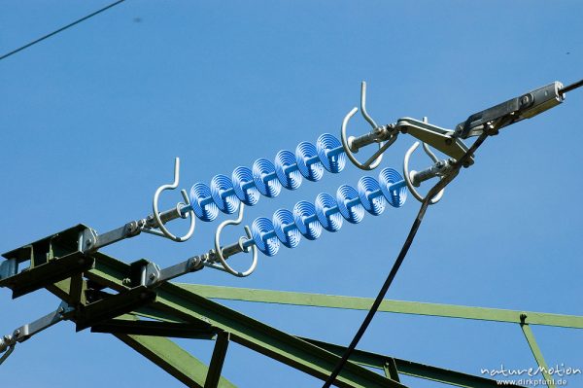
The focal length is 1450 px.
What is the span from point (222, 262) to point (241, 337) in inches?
64.2

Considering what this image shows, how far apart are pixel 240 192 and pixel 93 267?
1.37 m

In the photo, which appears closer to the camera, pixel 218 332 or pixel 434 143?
pixel 434 143

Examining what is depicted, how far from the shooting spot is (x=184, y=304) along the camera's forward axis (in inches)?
492

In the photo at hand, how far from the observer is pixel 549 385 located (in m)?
14.8

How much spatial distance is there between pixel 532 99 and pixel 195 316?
166 inches

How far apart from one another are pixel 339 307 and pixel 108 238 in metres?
3.94

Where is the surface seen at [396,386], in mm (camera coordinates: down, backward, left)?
(1782, -13391, -976)

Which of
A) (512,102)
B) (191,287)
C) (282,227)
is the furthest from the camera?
(191,287)

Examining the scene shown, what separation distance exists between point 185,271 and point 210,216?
0.51 metres

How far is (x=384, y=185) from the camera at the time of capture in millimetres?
10891

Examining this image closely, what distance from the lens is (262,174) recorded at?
448 inches

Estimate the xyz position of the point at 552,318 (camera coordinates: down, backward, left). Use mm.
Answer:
(1403, -16312, -2943)

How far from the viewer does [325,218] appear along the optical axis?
11273 millimetres

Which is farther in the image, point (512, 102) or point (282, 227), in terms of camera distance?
point (282, 227)

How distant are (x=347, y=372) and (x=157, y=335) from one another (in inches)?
73.9

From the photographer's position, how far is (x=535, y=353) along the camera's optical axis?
15.3 meters

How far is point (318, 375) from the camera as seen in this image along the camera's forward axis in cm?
1312

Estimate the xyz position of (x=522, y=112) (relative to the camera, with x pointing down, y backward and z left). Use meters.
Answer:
(-0.54, -9.50, -1.52)

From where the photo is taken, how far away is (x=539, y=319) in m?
16.1

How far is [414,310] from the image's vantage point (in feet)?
50.1

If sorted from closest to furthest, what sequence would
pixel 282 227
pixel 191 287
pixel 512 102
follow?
1. pixel 512 102
2. pixel 282 227
3. pixel 191 287

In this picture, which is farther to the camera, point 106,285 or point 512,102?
point 106,285
